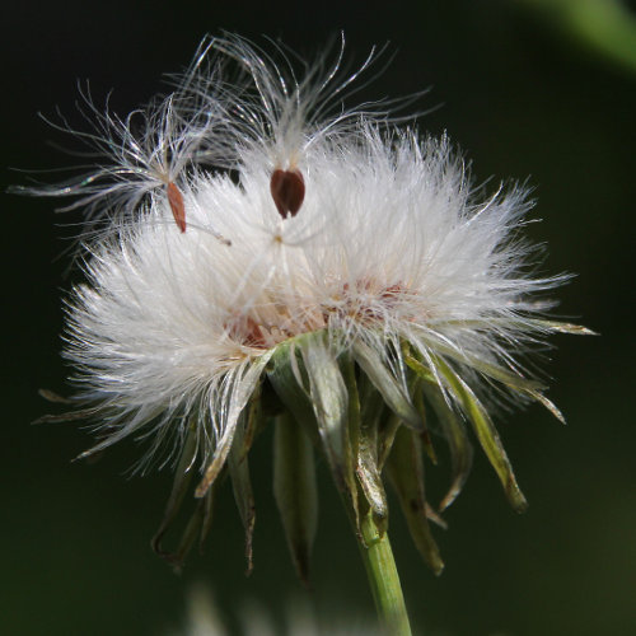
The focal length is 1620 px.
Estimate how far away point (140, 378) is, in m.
0.10
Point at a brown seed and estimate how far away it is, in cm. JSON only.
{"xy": [177, 205], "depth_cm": 10.4}
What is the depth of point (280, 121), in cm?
10.4
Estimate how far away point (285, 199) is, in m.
0.10
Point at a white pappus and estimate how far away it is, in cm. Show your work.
Position in the image: (295, 272)
Opposite edges: (32, 192), (585, 330)
Span in pixels = √((585 - 32)² + (330 - 192)²) = 570 px
Physical span ≈ 3.7 cm
Distance from the camera = focal length · physical span / span in pixels = 1620 · 3.7 / 570 = 10.5 cm
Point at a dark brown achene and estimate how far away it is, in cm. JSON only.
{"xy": [288, 191], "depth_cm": 10.0}
